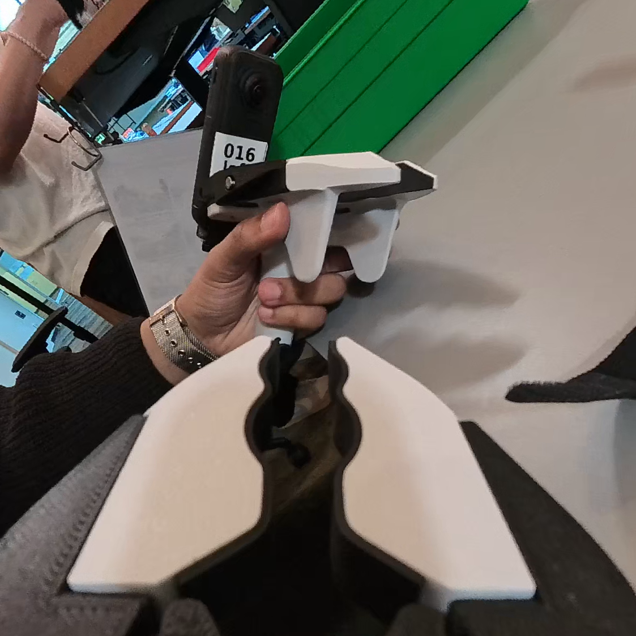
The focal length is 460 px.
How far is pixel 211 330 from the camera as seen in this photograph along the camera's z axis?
0.995ft

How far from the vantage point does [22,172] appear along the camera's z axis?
87.7 cm

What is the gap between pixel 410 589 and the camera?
63 millimetres

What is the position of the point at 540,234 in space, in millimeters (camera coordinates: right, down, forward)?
(109, -38, 235)

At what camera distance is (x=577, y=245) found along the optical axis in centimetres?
21.4

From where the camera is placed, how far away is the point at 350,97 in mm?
414

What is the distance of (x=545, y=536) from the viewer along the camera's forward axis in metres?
0.070

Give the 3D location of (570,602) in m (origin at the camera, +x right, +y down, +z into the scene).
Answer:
(0.035, 0.040, 0.060)

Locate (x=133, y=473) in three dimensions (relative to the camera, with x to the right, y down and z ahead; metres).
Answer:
(-0.033, 0.028, 0.078)

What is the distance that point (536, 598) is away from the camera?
0.198 ft

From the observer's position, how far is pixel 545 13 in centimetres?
40.5

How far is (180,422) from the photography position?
0.092 m
